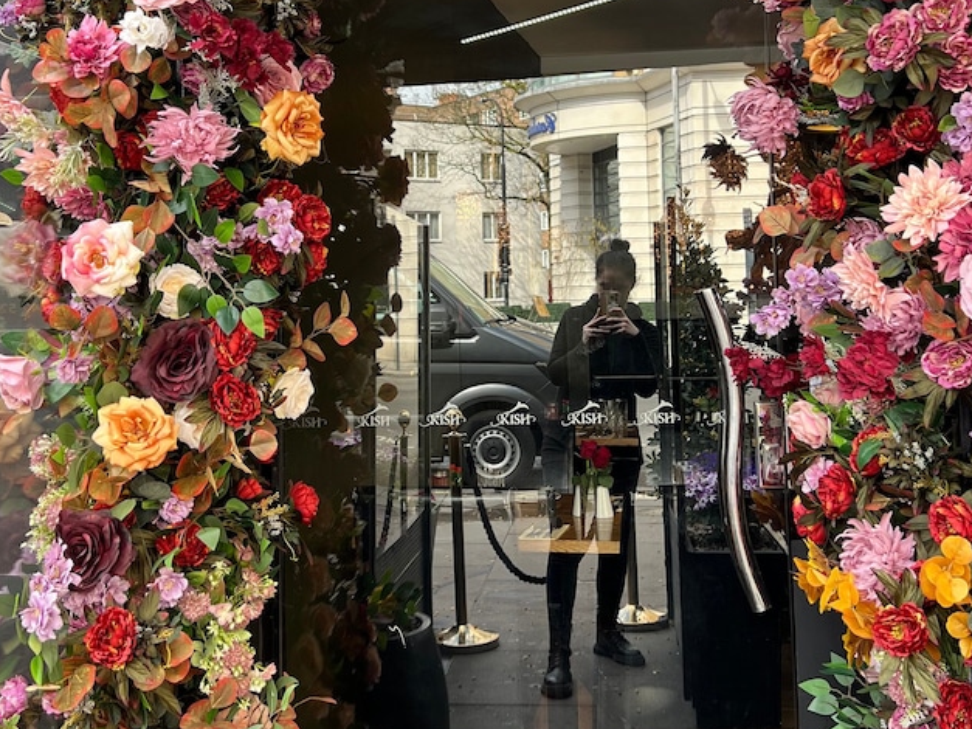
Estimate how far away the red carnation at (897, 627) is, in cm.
201.4
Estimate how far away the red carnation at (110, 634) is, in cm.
208.0
